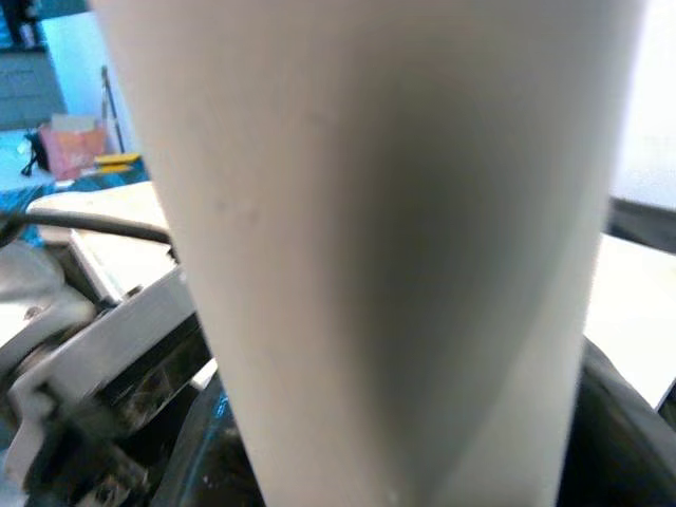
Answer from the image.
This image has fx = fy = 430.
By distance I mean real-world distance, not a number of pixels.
Q1. Please estimate how far the point at x=339, y=448 lies from the point at x=335, y=302.
A1. about 2.3 centimetres

Q2. What's the depth to the point at x=375, y=331?
A2. about 5.4 centimetres

Q3. camera to the point at x=339, y=448 distance pls
A3. about 6.0 centimetres

Q4. quick q: the point at x=429, y=430 under 10 centimetres from the cam?
A4. yes

Q5. Any idea how far the point at x=429, y=430 is from the point at x=228, y=206?
A5. about 4.0 centimetres

